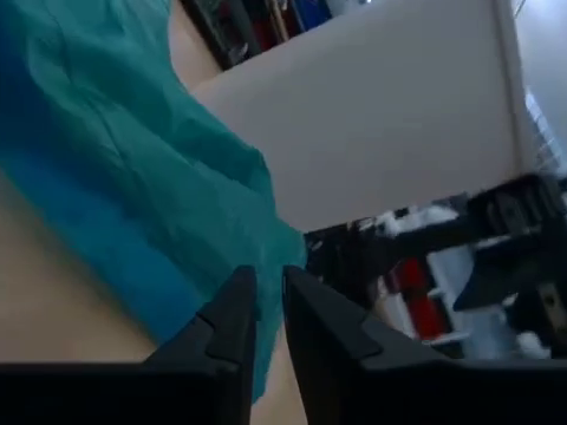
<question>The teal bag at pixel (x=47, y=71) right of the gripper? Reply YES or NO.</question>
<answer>NO</answer>
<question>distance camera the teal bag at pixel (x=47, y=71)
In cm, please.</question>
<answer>approx. 13.0cm</answer>
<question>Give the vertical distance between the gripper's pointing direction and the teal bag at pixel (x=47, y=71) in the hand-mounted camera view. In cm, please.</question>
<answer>5.7cm up</answer>
